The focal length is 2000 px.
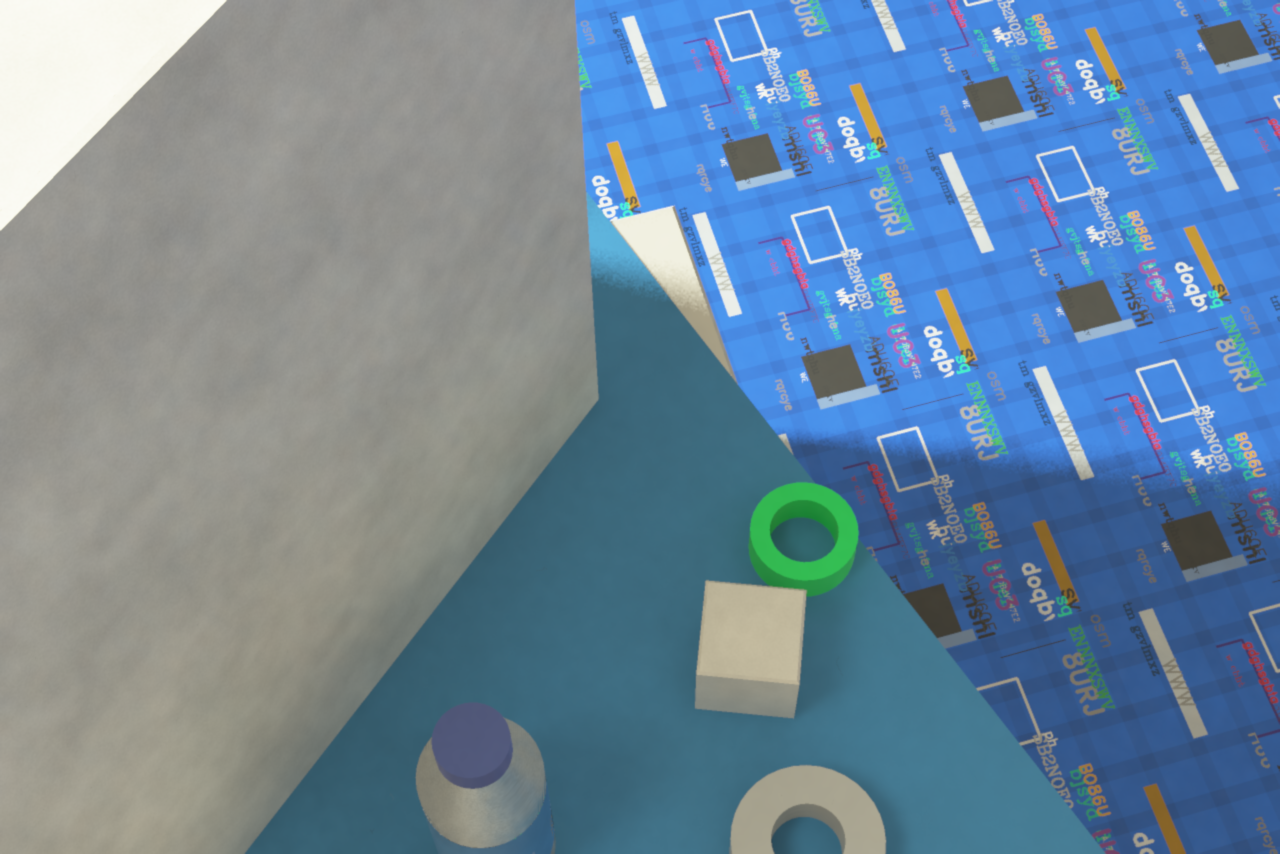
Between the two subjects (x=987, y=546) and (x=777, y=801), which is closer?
(x=777, y=801)

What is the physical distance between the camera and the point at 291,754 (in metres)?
0.866

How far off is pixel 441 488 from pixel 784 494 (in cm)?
17.2

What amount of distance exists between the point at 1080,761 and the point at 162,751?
1.122 m

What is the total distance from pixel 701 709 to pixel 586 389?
16.4 centimetres

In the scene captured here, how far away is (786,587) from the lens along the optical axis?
0.927 m

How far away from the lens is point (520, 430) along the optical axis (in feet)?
2.979

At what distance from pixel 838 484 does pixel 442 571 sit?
95.9 cm

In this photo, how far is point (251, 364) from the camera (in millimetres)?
650

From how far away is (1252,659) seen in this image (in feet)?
5.739

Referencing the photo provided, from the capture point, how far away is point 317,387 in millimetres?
701

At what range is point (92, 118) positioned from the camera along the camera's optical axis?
0.514 meters

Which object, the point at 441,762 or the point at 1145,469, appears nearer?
the point at 441,762

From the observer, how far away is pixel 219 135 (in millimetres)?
563

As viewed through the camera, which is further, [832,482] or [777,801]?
[832,482]

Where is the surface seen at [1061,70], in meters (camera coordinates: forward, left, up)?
(2.055, -0.433, 0.366)

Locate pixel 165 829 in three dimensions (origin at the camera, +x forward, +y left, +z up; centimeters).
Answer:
(78.7, 18.6, -15.8)

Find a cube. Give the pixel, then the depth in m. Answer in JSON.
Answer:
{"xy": [750, 649], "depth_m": 0.873}
